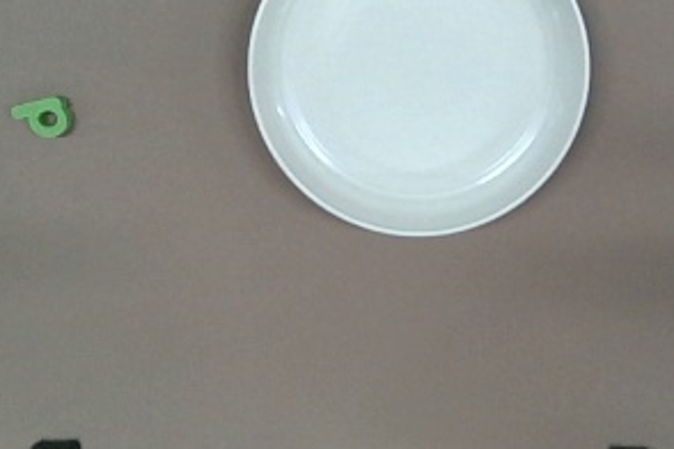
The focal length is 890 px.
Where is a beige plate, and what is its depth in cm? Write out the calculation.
Position in the image: (418, 69)
Edge pixels: (248, 68), (590, 68)
Size in pixels = 590 − 248 = 342 px
Physical size ≈ 19.9 cm
Distance from the camera = focal length × physical size / size in pixels = 890 × 19.9 / 342 = 51.8 cm
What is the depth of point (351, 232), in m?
0.567
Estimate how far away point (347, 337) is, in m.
0.586
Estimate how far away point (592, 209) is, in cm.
56.2
